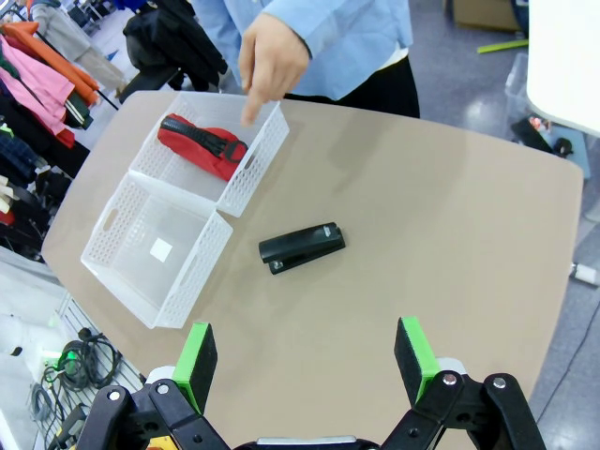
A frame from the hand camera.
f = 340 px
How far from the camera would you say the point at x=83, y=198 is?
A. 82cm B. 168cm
A. 82cm

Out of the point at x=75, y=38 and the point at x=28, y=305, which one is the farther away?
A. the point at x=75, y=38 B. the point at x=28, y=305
A. the point at x=75, y=38

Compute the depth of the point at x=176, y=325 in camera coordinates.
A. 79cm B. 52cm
B. 52cm

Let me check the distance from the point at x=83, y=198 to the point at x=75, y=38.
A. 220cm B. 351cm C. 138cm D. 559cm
A. 220cm

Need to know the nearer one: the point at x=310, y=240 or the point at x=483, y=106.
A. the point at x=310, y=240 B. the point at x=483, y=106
A. the point at x=310, y=240

